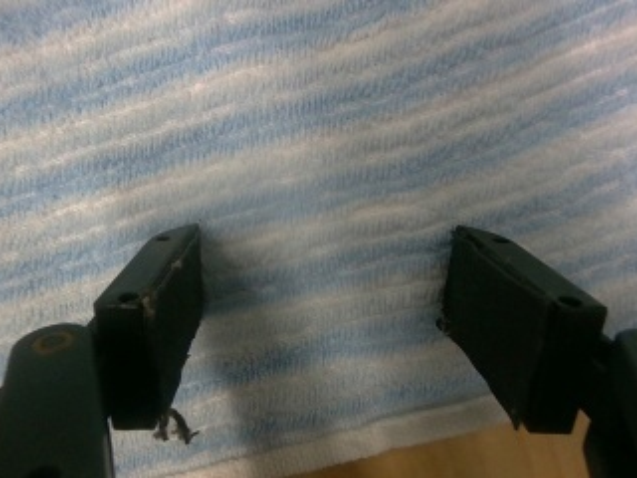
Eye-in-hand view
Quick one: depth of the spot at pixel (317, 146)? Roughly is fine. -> 10 cm
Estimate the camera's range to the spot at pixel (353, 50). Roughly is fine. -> 11 cm
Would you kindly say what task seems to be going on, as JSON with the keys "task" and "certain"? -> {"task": "possibly handling or folding a striped cloth", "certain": false}
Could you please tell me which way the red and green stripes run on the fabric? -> The stripes are actually blue and white, running roughly sideways.
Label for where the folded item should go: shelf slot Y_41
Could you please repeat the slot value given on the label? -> Y_41
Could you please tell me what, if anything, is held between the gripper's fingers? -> Nothing appears to be held; the fingers are open.
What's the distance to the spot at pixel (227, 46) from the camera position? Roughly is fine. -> 11 cm
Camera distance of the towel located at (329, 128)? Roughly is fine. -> 10 cm
